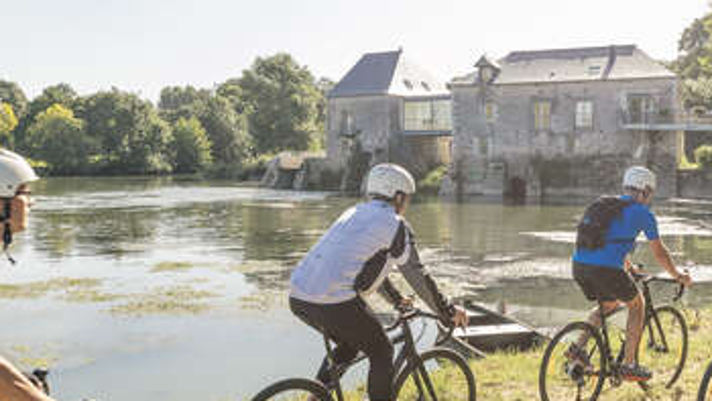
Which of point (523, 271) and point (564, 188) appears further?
point (564, 188)

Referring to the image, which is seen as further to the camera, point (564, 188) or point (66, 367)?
point (564, 188)

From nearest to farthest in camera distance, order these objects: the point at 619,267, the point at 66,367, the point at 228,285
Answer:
1. the point at 619,267
2. the point at 66,367
3. the point at 228,285

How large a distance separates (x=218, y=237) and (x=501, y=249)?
11.7 metres

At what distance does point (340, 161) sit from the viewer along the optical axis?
6266 cm

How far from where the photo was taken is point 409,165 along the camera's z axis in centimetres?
5926

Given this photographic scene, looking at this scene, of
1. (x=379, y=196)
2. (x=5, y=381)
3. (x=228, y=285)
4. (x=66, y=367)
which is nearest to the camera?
(x=5, y=381)

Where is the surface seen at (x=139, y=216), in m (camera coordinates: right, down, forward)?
(-10.75, 0.84, 37.60)

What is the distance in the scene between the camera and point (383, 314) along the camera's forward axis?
13.2 metres

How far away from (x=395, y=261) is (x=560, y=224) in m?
29.0

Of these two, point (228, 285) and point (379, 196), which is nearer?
point (379, 196)

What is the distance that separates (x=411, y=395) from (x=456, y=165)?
49.8 m

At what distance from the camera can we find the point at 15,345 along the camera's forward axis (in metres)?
12.9

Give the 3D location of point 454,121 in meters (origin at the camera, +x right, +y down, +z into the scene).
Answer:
(7.92, -6.30, 54.66)

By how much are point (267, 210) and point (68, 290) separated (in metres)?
24.4

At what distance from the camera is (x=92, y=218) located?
120 feet

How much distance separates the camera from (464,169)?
54.1 m

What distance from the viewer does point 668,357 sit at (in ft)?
23.3

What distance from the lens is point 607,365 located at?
5656 mm

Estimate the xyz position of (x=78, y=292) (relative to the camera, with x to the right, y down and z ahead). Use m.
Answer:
(-6.43, 2.17, 17.75)

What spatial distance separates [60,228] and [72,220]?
3704 millimetres

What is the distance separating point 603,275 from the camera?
5419 mm

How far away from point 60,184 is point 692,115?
188ft
